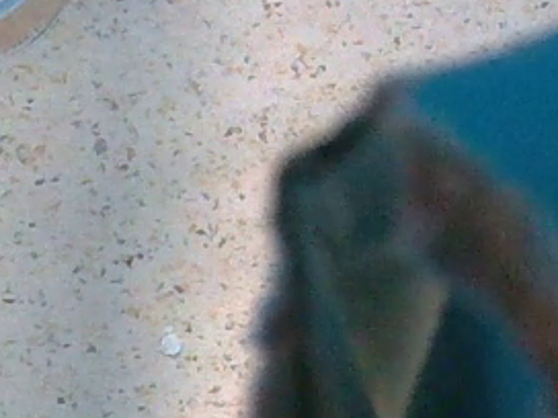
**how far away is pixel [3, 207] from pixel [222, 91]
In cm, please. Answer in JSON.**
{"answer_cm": 8.1}

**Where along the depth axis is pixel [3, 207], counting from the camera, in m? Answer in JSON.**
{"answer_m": 0.278}

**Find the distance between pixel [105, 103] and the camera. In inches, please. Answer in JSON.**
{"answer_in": 11.2}

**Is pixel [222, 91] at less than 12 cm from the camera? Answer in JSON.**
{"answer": false}

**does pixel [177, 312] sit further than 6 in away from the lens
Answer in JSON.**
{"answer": true}

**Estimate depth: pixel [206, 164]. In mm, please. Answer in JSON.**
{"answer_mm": 290}

